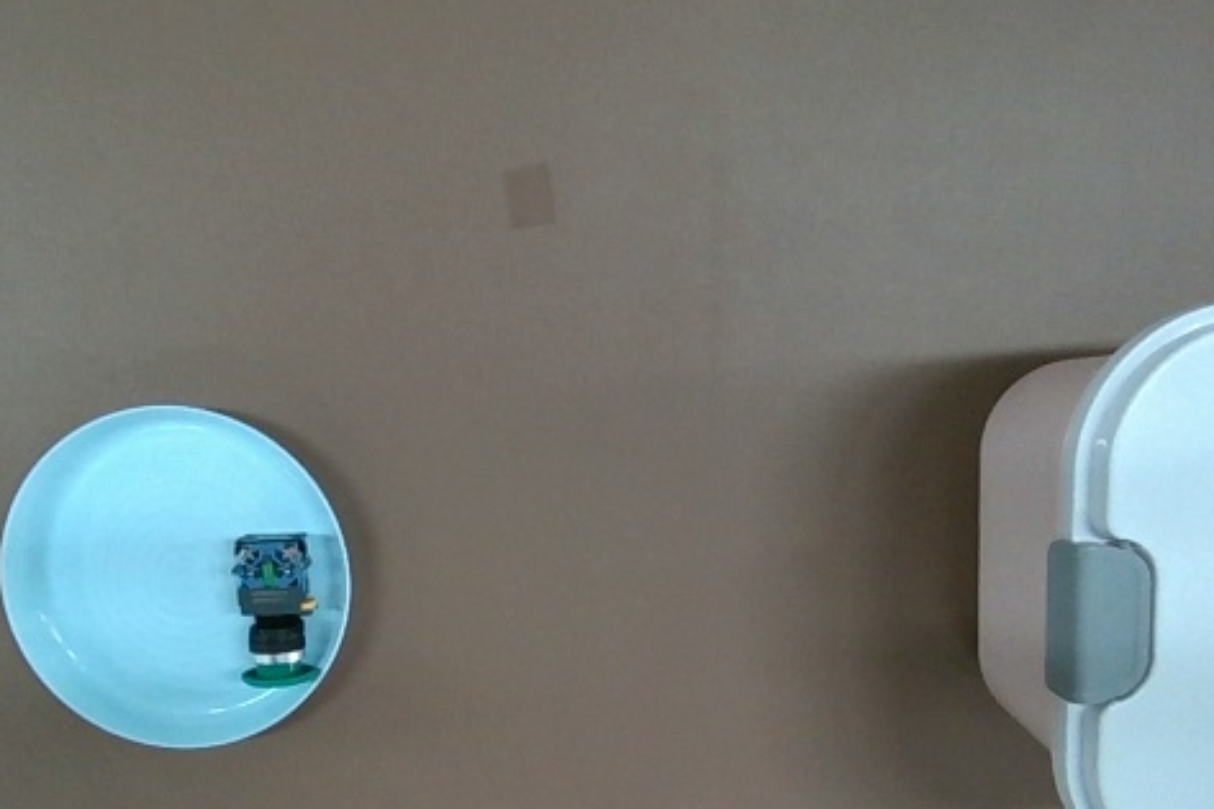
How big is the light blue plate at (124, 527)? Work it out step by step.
Real span ≈ 18.2 cm
Edges: (1, 576), (347, 576)
Apparent span = 347 − 1 = 346 px
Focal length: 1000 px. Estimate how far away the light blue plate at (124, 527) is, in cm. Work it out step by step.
Distance = focal length × real span / apparent span = 1000 × 18.2 / 346 = 52.6 cm
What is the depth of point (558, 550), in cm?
53.1
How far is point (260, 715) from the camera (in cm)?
53.4
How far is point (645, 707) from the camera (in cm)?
54.7
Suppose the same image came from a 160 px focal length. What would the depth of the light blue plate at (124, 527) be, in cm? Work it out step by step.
Distance = focal length × real span / apparent span = 160 × 18.2 / 346 = 8.4 cm
